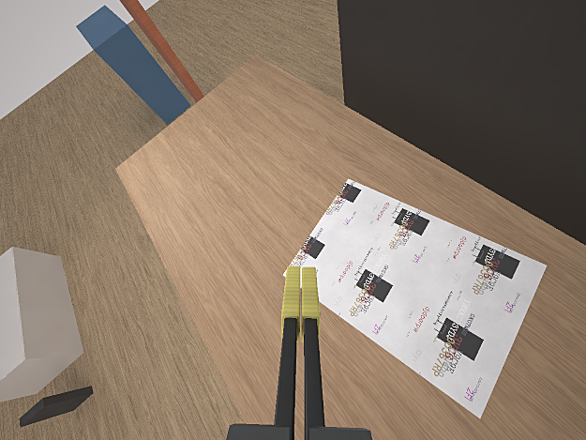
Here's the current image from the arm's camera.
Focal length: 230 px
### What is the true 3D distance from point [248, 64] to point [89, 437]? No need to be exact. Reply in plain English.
About 187 cm.

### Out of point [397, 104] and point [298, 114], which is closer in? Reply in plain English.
Point [298, 114] is in front.

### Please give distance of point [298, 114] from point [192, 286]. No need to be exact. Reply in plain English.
It comes to 42 cm.

